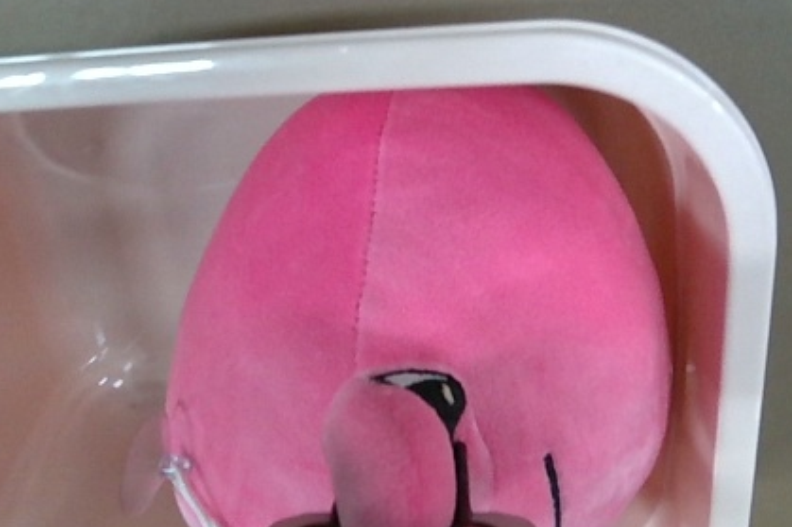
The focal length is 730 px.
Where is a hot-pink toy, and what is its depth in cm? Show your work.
Pixel: (418, 250)
Edges: (181, 504), (626, 201)
Apparent span = √((626 - 181)² + (504 - 201)²) = 538 px
True span ≈ 13.9 cm
Depth = focal length × true span / apparent span = 730 × 13.9 / 538 = 18.9 cm
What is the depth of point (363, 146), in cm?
19.7
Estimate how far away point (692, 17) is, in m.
0.299
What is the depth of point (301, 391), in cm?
16.5
